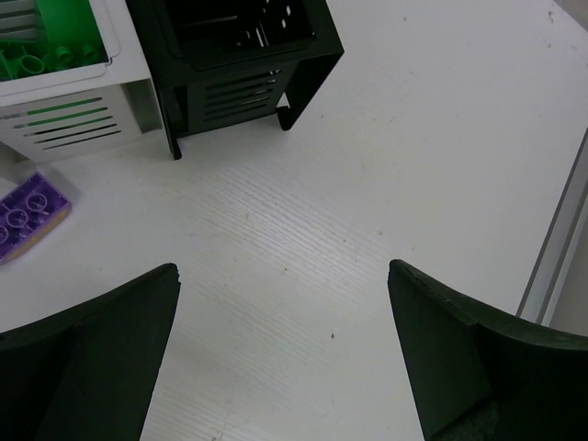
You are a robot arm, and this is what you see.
<question>From the camera's view, does the purple lego seen at (33,209) sit to the right or to the left of the black bin seen at (225,59)?</question>
<answer>left</answer>
<question>Down or up in the picture: which way must the black bin seen at (225,59) go to end up at the purple lego seen at (33,209)?</question>
<answer>down</answer>
